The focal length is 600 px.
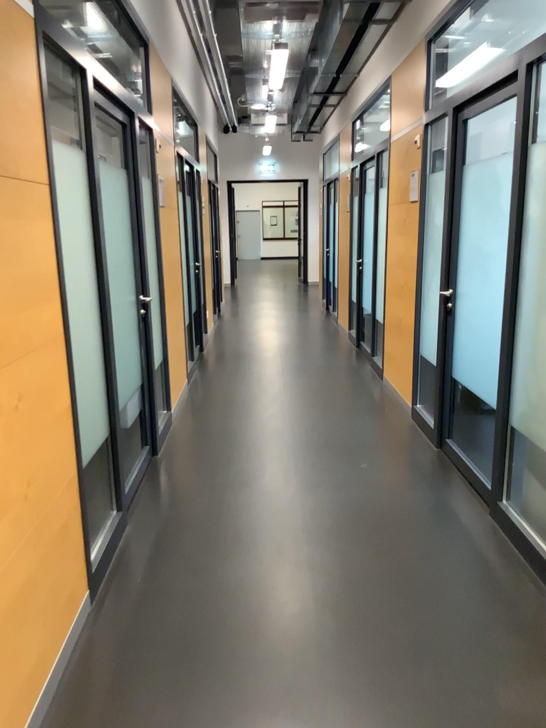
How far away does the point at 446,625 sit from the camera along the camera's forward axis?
86.4 inches

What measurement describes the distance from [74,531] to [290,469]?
1.64 meters

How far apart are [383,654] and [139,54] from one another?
3.64m

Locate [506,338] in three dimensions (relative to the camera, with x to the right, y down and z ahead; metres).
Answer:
(1.01, -0.10, 2.63)

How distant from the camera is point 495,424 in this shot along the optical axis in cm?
281

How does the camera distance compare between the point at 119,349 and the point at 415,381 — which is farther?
the point at 415,381

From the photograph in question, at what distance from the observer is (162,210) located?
4.12 meters

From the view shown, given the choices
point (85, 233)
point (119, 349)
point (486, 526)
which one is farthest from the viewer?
point (119, 349)

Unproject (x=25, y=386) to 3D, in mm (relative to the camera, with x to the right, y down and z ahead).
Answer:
(-725, 73, 1759)

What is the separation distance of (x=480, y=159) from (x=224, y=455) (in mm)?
2270

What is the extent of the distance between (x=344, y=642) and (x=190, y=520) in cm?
113

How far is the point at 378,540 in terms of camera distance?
279 centimetres

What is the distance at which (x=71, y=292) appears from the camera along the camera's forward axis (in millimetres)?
2232

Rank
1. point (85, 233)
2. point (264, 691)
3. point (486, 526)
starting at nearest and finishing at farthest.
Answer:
point (264, 691) < point (85, 233) < point (486, 526)

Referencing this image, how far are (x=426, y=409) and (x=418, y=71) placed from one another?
2.27 metres

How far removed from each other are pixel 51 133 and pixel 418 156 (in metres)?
2.84

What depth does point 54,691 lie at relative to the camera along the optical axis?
1912 mm

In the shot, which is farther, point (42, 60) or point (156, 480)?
point (156, 480)

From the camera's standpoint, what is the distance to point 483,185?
10.0 ft

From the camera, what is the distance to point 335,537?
2816 mm

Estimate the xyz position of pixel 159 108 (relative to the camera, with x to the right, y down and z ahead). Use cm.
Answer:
(-79, -175, 414)

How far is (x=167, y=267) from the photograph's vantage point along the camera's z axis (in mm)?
4293
